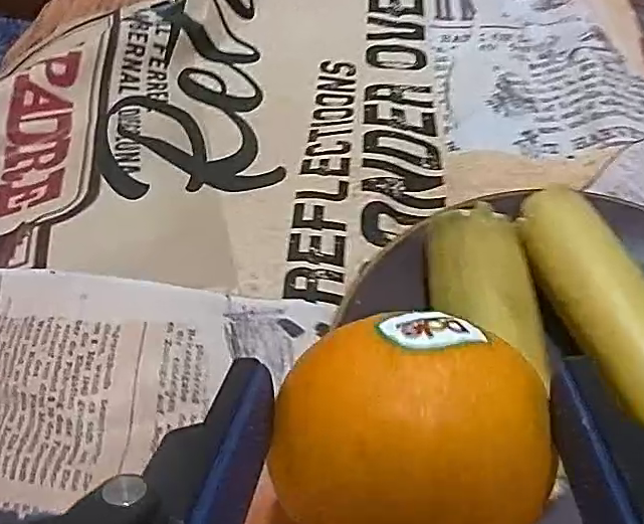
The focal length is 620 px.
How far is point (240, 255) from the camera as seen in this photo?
248 millimetres

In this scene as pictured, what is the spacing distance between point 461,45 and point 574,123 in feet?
0.379

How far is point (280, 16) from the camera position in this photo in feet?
1.373

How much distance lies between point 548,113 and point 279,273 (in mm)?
200

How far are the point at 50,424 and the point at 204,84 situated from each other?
0.238m

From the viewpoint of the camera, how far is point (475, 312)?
196 mm

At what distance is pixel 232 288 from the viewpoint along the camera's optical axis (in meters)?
0.237

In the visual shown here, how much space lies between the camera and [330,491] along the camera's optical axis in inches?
4.30

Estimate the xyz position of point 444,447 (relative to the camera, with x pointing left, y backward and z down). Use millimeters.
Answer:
(-20, -102, 32)

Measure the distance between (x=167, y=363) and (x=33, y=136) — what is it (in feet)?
0.547

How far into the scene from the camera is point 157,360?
0.701 feet

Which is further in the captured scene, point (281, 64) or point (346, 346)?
point (281, 64)

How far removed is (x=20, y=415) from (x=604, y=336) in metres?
0.207

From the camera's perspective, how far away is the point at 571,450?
0.098 meters

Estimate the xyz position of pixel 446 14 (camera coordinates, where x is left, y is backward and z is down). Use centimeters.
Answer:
(-8.9, -42.5, -18.3)

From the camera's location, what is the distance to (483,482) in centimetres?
10.3

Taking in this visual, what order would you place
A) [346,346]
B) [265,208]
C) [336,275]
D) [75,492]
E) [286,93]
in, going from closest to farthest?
[346,346] < [75,492] < [336,275] < [265,208] < [286,93]

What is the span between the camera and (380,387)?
108 mm

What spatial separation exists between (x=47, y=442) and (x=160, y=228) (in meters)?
0.104

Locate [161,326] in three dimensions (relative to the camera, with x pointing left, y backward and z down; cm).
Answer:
(5.9, -22.1, 2.4)

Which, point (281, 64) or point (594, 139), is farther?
point (281, 64)

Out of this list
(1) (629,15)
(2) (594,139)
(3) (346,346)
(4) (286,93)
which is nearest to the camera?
(3) (346,346)

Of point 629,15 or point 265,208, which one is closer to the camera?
point 265,208
